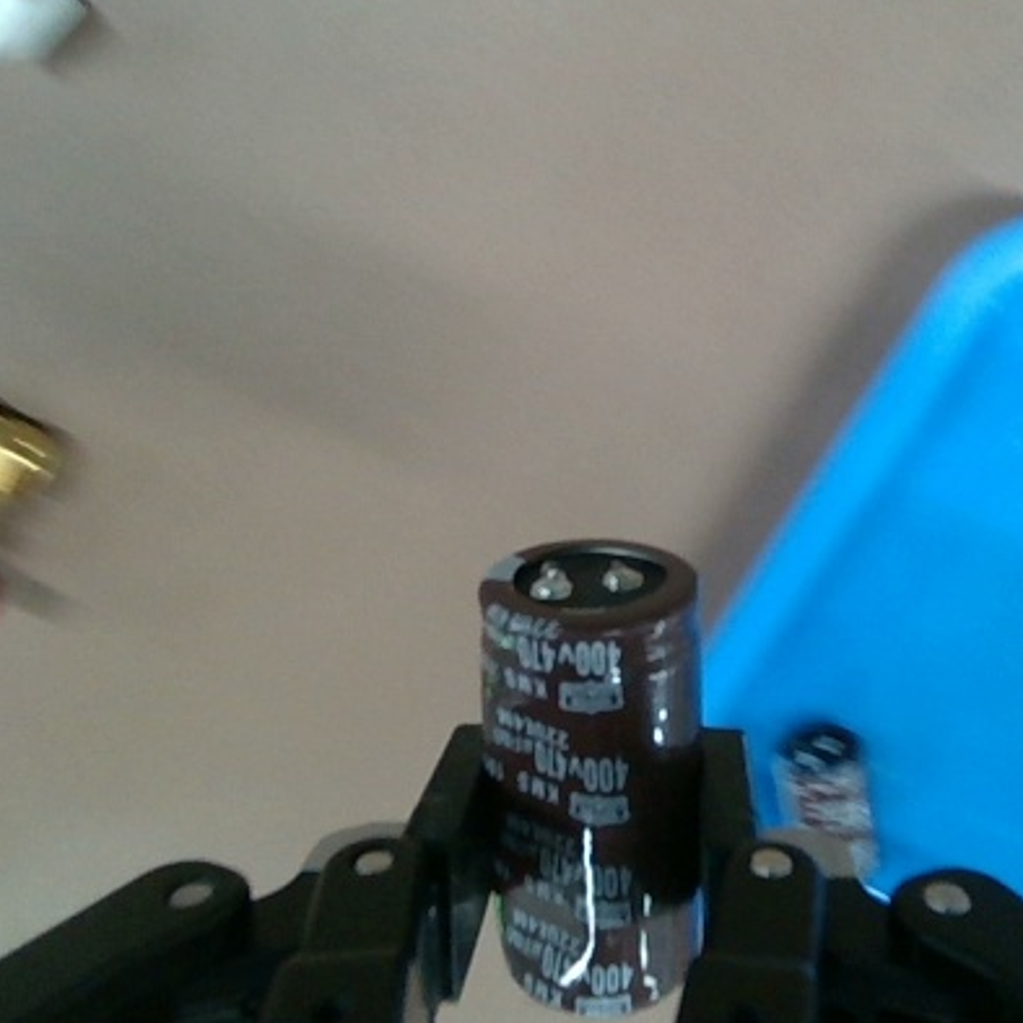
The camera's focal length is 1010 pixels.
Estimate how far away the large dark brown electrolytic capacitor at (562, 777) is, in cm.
14.1
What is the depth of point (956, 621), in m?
0.33
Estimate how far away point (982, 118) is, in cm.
29.0
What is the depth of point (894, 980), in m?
0.11
